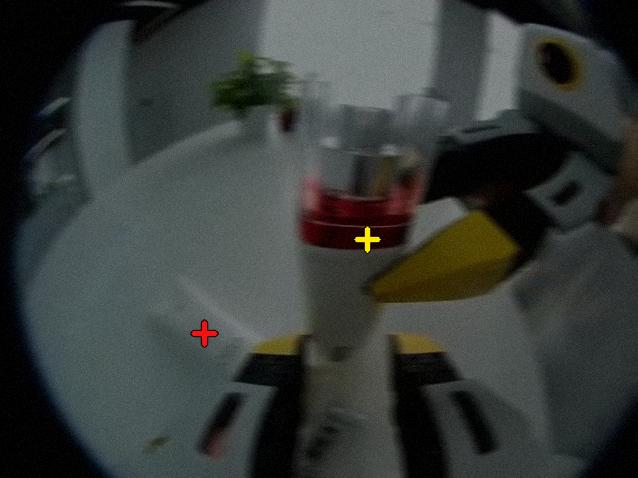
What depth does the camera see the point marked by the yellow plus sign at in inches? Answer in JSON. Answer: {"result_in": 2.5}
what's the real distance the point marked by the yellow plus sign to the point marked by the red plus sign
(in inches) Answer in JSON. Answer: {"result_in": 5.6}
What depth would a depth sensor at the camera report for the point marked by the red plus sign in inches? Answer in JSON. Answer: {"result_in": 4.9}
